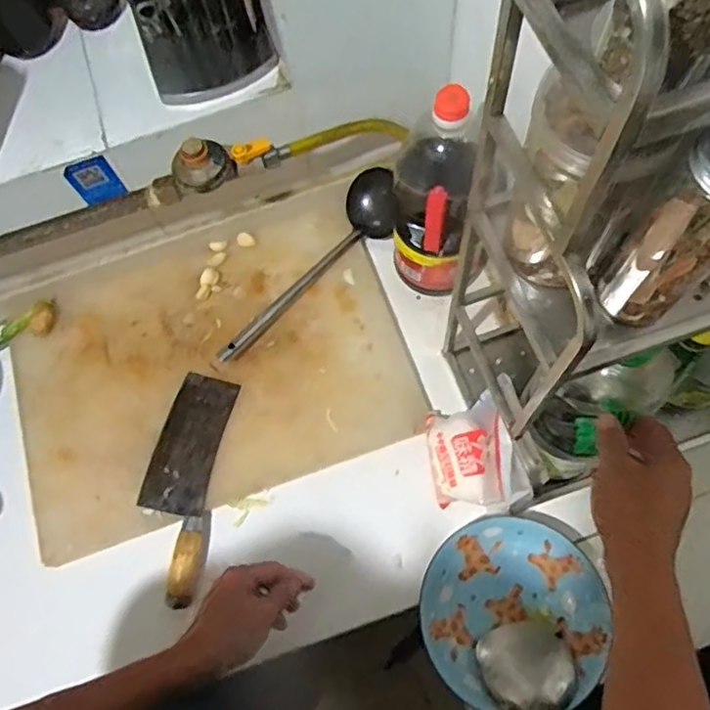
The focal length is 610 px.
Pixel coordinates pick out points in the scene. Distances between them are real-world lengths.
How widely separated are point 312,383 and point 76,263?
359 millimetres

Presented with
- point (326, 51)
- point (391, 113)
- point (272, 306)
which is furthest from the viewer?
point (272, 306)

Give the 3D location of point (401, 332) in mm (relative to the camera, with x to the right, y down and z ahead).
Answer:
(59, -28, 781)

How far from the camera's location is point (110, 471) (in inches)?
29.23

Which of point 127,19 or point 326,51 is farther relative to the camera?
point 127,19

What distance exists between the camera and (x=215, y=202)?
0.80 meters

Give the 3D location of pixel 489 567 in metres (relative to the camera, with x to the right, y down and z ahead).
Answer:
(0.152, 0.241, 0.693)

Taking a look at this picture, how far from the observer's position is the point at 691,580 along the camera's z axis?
0.69 metres

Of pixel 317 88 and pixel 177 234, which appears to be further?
pixel 177 234

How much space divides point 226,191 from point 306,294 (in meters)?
0.17

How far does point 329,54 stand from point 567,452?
480 millimetres

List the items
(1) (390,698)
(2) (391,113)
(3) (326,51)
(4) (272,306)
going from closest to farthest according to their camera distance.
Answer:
1. (3) (326,51)
2. (2) (391,113)
3. (4) (272,306)
4. (1) (390,698)

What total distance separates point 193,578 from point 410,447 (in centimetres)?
29.5

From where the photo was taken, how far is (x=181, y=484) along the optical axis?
736 millimetres

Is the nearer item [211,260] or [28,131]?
[28,131]

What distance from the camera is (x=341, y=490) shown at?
74.3 centimetres

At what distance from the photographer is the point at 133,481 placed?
74.2 centimetres

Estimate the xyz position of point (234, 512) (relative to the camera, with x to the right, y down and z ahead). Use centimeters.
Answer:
(-14.6, 19.1, 73.9)

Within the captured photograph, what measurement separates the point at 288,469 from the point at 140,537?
0.19 m

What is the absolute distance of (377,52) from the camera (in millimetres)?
663

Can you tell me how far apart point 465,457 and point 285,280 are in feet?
1.10

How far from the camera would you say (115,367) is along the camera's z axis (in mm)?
781

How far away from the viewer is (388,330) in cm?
78.3
